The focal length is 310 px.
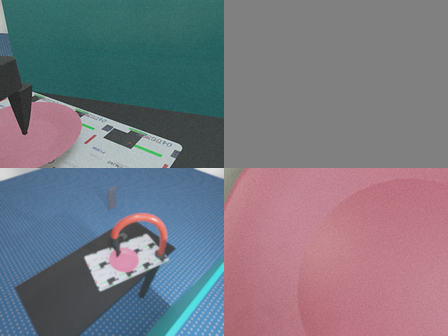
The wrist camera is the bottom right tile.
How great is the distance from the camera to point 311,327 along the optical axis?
0.20 meters

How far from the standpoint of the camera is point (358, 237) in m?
0.20

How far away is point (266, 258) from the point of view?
182mm

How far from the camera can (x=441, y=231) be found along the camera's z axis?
202 millimetres

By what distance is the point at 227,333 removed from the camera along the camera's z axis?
0.17 m

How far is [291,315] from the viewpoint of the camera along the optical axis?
0.626 ft

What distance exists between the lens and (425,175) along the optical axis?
0.20m
